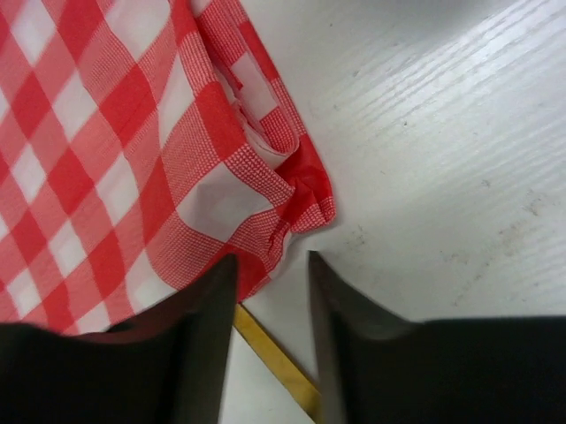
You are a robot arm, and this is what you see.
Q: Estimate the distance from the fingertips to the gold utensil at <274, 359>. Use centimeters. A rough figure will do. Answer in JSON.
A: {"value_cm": 6}
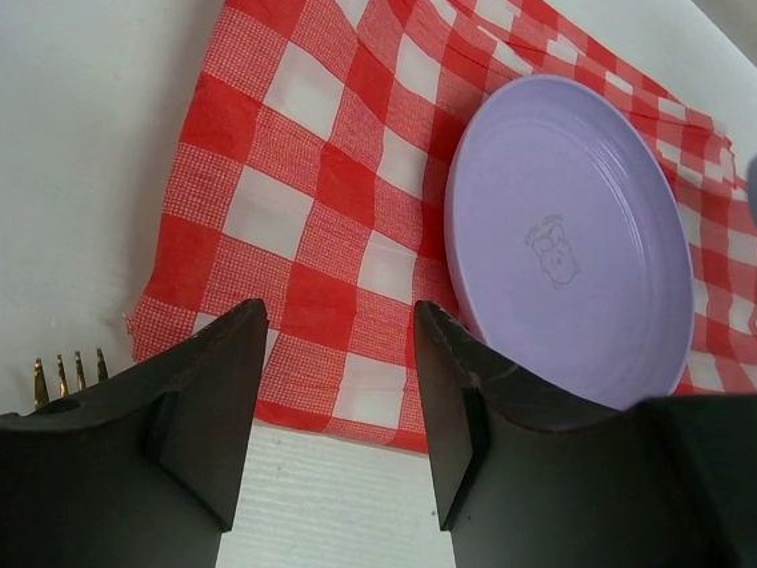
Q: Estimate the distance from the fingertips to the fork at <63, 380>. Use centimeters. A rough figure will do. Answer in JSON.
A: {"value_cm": 10}
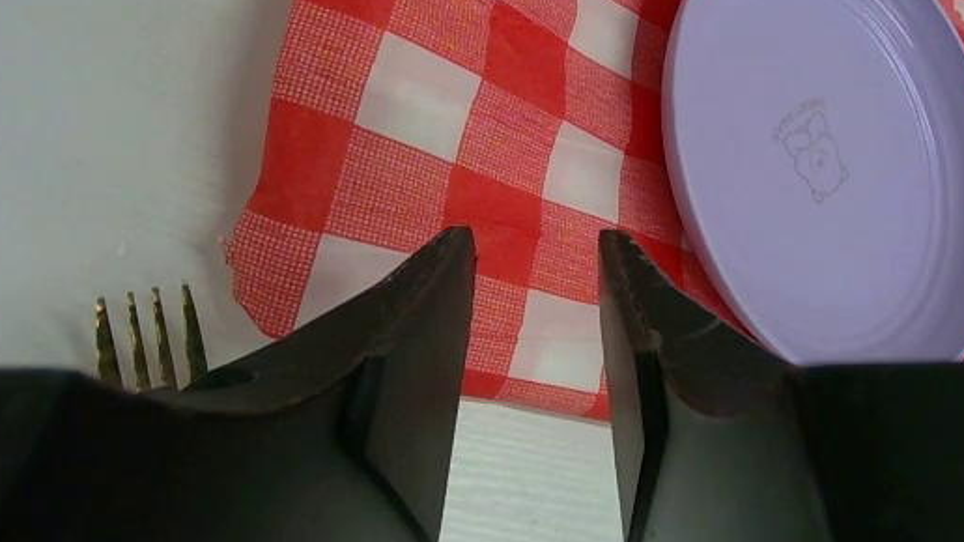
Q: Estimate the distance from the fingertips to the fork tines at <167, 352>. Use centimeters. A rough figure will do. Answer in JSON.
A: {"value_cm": 10}
